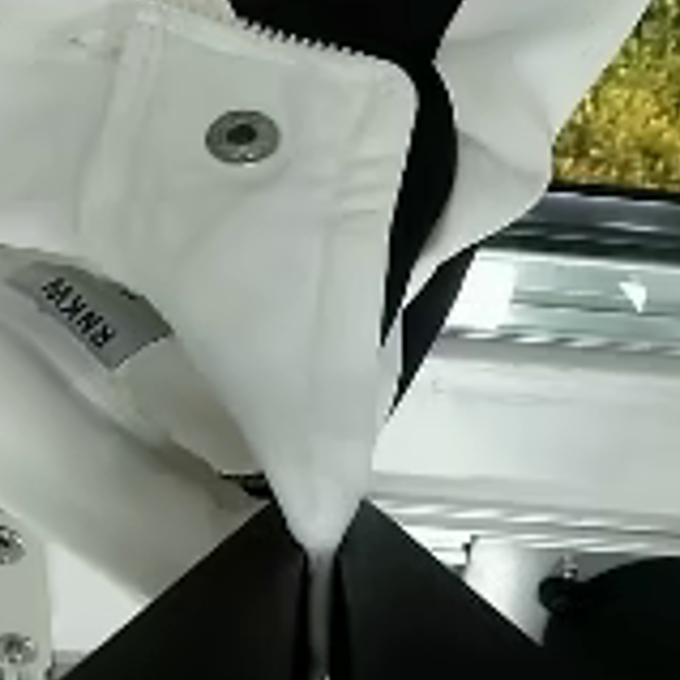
The camera sees the surface at (446, 481) at a depth of 41.8 centimetres.
The image puts the surface at (669, 79) at a depth of 32.8 centimetres.
The distance of the surface at (446, 481) from the surface at (669, 79) is about 18.1 centimetres.
The surface at (665, 481) sits 41.6 centimetres from the camera.
Comparing the surface at (673, 245) with the surface at (635, 519), the object at greater depth is the surface at (635, 519).
The surface at (600, 416) appears at a camera distance of 40.0 centimetres.
The vector from the surface at (600, 416) to the surface at (673, 245) has a length of 7.7 centimetres.
